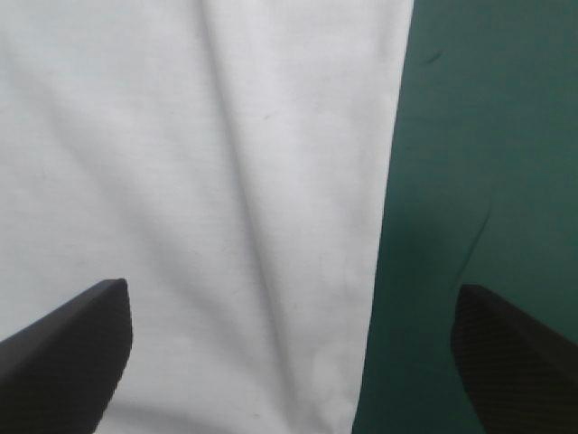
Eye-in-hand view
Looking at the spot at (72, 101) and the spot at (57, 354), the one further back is the spot at (72, 101).
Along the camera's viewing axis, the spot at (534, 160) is 18.6 centimeters out.
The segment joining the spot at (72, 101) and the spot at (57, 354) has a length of 14.3 centimeters.
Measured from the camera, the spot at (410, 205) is 19.4 centimeters away.
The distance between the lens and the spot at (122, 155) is 20.4 centimeters.
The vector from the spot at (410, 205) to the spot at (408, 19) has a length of 7.8 centimeters.
